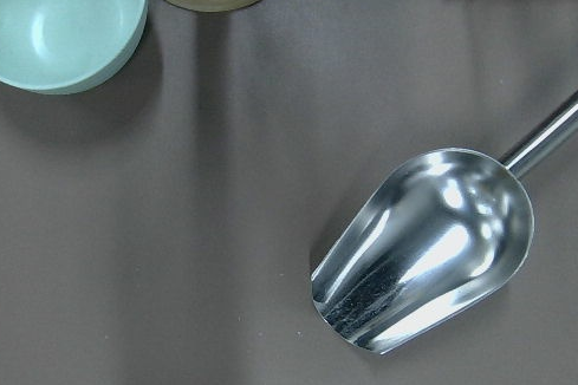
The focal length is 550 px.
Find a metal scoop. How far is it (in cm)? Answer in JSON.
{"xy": [442, 234], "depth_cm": 35.6}
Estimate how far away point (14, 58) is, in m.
0.394
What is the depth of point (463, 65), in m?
0.383
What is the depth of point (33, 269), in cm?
40.9
